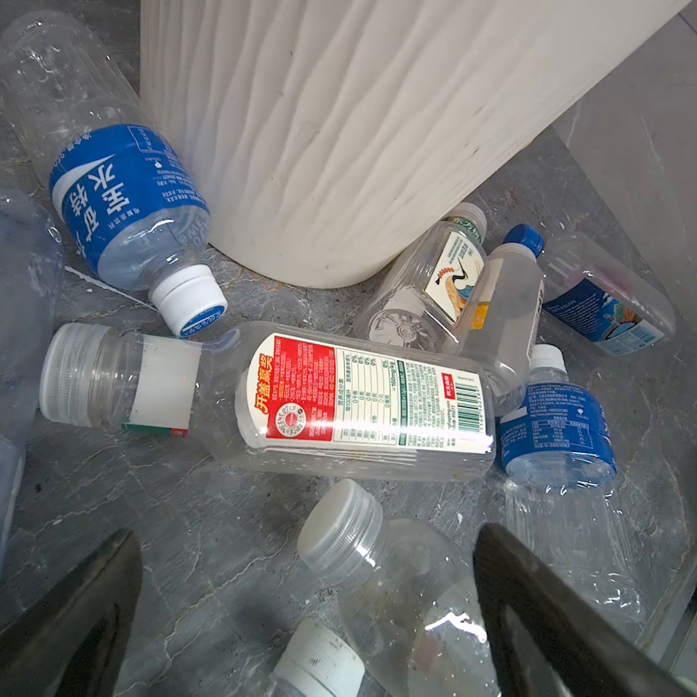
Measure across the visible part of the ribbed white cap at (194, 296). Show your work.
Actual span ≈ 2.9 cm
Edges: (162, 316), (216, 284)
Span in pixels = √((216 - 162)² + (316 - 284)²) = 63 px
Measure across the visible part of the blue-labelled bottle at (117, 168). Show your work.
Actual span ≈ 5.9 cm
Edges: (54, 207), (165, 140)
Span in pixels = √((165 - 54)² + (207 - 140)²) = 130 px
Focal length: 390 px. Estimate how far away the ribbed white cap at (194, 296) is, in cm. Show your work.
Depth = focal length · actual span / span in pixels = 390 · 2.9 / 63 = 18.0 cm
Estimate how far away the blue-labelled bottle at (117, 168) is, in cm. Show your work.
Depth = focal length · actual span / span in pixels = 390 · 5.9 / 130 = 17.7 cm
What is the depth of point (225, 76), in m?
0.168
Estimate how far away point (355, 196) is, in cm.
19.6
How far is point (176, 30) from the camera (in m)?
0.173
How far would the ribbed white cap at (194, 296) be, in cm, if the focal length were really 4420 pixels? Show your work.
Depth = focal length · actual span / span in pixels = 4420 · 2.9 / 63 = 203.5 cm
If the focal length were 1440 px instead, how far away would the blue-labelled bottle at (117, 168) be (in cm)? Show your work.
Depth = focal length · actual span / span in pixels = 1440 · 5.9 / 130 = 65.4 cm
